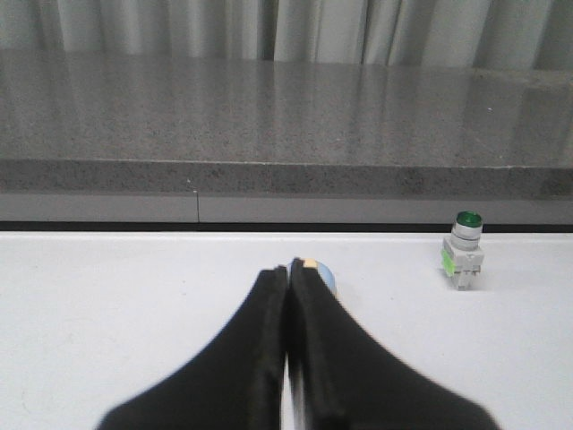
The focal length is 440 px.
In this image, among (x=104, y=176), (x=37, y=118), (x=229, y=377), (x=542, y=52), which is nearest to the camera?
(x=229, y=377)

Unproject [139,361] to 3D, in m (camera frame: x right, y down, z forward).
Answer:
(-0.124, 0.139, 0.370)

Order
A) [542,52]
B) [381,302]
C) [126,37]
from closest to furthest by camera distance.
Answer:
1. [381,302]
2. [126,37]
3. [542,52]

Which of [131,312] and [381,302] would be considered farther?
[381,302]

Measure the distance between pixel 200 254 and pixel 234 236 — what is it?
52 millimetres

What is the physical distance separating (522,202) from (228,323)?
56.5 centimetres

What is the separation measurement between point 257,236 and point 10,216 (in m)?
0.296

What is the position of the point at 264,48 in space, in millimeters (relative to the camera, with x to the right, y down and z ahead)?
(-55, -353, 1063)

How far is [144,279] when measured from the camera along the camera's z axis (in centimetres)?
46.2

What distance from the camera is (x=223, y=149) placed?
1.782ft

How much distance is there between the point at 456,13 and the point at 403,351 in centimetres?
94.8

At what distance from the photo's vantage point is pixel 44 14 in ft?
3.370

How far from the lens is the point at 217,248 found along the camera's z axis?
20.44 inches

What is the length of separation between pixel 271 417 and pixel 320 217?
1.618 feet

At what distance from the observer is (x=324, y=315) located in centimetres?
9.1

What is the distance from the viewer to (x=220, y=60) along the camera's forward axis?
1.049 m

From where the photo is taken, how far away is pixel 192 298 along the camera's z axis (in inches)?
17.36

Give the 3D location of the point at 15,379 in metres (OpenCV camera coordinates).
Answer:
(-0.215, 0.145, 0.349)

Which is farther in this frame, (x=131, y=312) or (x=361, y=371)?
(x=131, y=312)

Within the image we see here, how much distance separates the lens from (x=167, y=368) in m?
0.365

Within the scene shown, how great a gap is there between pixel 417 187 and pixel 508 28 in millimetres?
828

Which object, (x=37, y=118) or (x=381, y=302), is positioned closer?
(x=381, y=302)

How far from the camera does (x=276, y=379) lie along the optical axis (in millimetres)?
78
